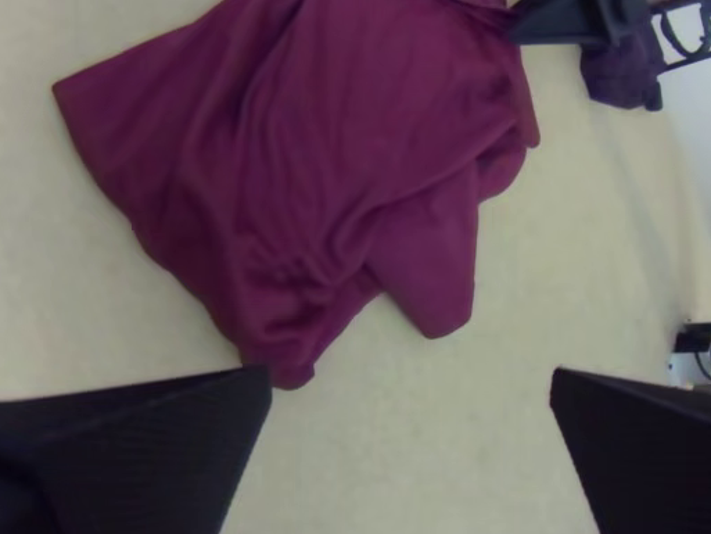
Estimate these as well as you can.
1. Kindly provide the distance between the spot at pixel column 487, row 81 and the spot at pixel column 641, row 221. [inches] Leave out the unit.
12.6
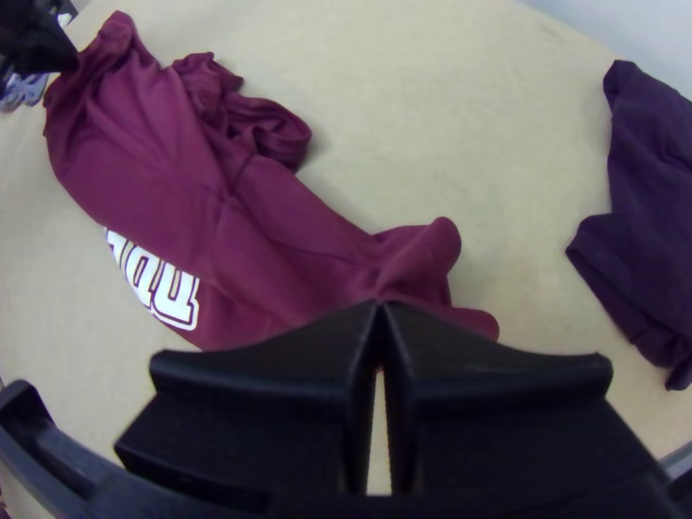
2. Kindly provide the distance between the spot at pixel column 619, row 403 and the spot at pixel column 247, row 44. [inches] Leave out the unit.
18.7
